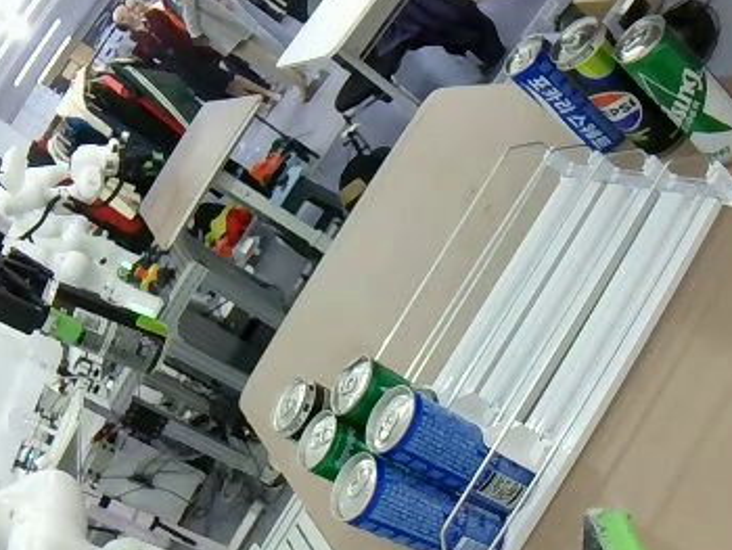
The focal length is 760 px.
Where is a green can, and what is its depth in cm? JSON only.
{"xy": [331, 444], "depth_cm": 58.1}
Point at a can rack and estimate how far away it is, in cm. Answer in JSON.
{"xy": [532, 367], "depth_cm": 65.7}
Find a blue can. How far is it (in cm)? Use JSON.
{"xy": [381, 500], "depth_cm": 51.3}
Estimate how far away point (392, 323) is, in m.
0.90
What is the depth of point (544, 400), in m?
0.62
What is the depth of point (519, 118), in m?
0.91
